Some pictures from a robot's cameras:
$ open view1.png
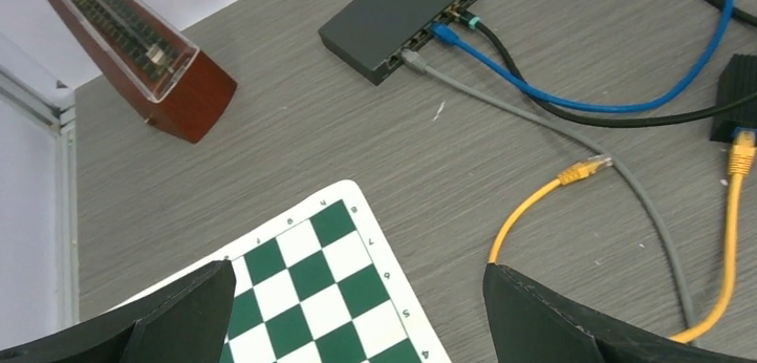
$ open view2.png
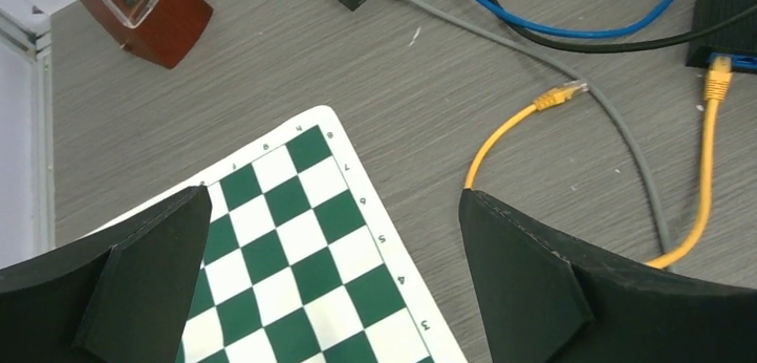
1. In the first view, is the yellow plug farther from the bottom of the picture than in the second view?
no
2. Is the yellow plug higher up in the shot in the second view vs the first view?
yes
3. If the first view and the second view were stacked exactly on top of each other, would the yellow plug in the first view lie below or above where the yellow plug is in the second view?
below
